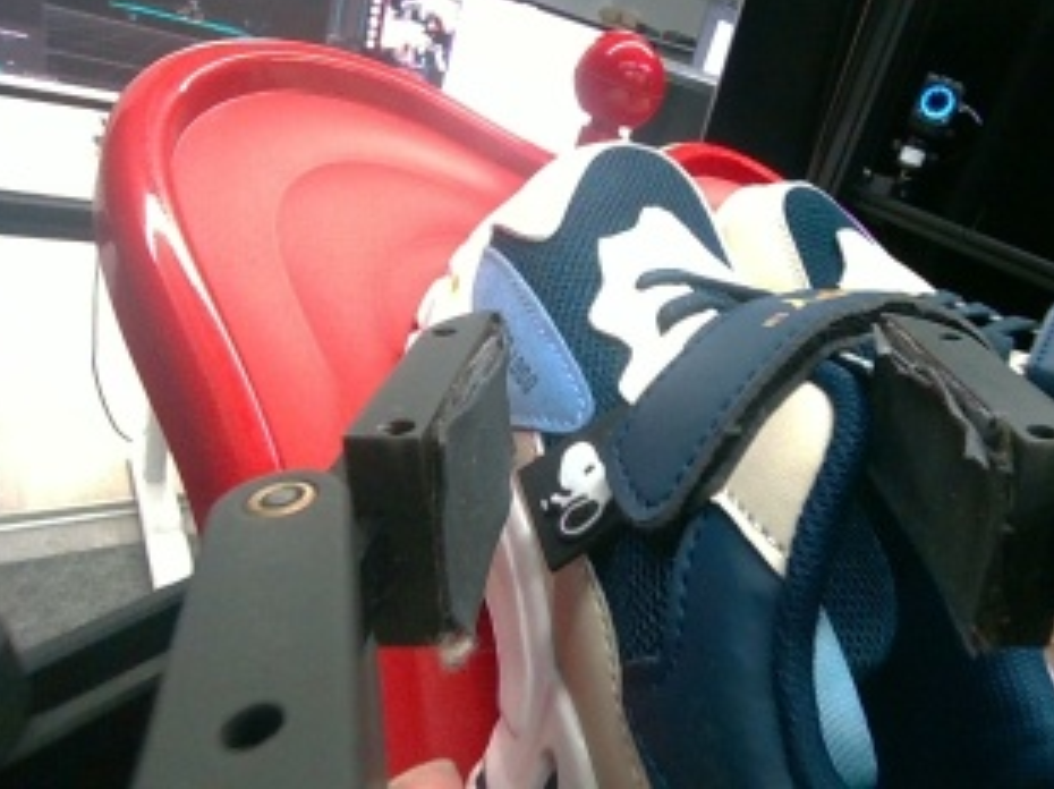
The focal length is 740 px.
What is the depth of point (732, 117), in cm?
143.8
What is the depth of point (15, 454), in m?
1.510
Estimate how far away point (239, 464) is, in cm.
14.2
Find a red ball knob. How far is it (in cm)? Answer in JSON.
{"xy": [617, 76], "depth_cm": 25.2}
